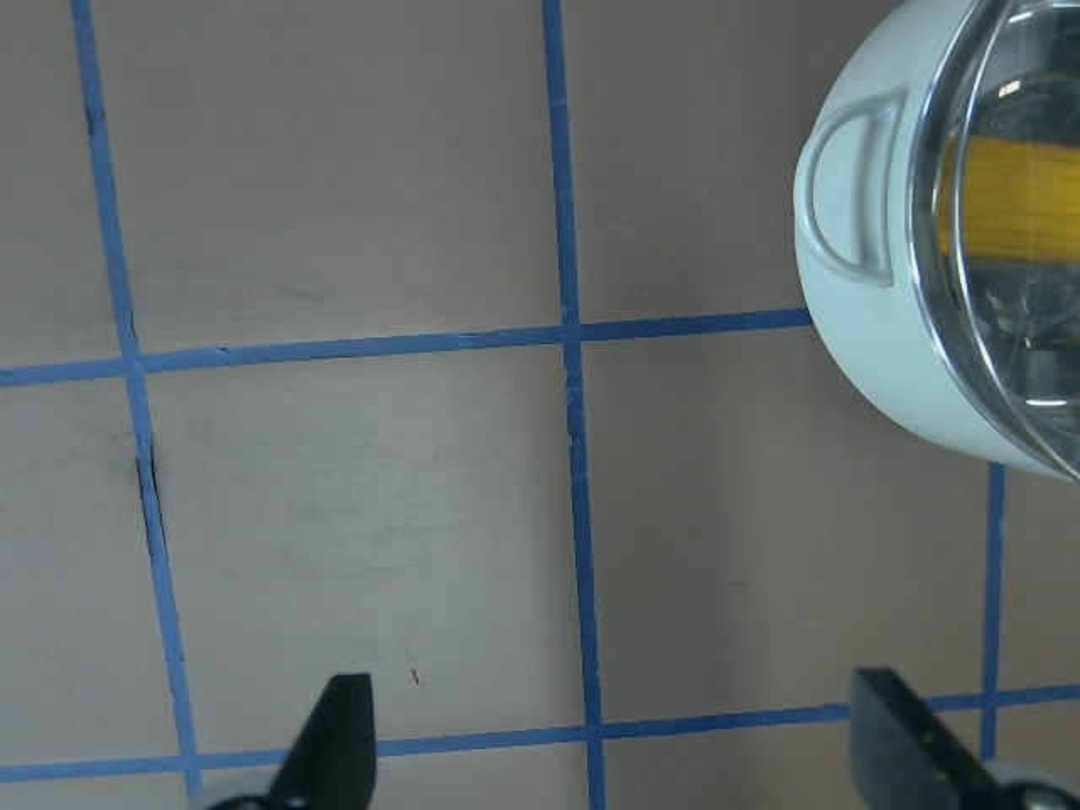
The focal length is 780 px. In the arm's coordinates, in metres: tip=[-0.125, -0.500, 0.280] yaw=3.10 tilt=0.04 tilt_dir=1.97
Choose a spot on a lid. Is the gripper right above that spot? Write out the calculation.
Lid: pixel (996, 161)
Spot straight below the gripper: (558, 439)
Offset right in the picture ≈ 0.185 m
Offset up in the picture ≈ 0.134 m
Picture right, in the arm's axes = (cos(yaw), sin(yaw)) = (cos(3.10), sin(3.10)) = (-0.999, 0.042)
Picture up, in the arm's axes = (-sin(yaw), cos(yaw)) = (-0.042, -0.999)
Move = offset right * picture right + offset up * picture up = 0.185 * (-0.999, 0.042) + 0.134 * (-0.042, -0.999) = (-0.190, -0.126) m
Target = tip + move = (-0.125, -0.500) + (-0.190, -0.126) = (-0.315, -0.626) m
Length of the move = sqrt((-0.190)^2 + (-0.126)^2) = 0.228 m
Lined up (within 0.02 m)? 0.228 >= 0.02, so no
